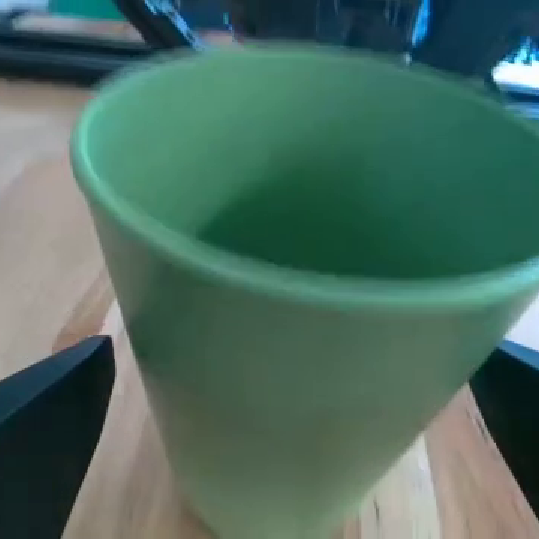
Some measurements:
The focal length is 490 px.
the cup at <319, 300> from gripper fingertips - 55 mm
